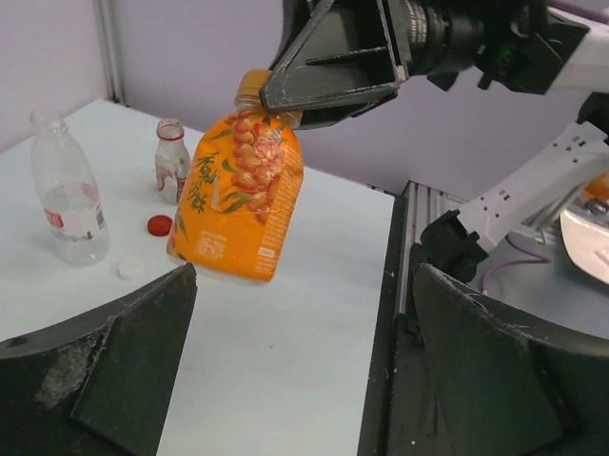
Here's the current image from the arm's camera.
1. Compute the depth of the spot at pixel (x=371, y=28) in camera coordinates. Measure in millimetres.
223 millimetres
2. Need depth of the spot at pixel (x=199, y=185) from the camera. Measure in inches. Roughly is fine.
7 inches
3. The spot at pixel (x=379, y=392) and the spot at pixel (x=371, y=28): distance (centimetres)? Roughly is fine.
42 centimetres
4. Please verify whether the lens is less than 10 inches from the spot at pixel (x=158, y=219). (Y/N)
N
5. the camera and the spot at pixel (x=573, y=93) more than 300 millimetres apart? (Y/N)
Y
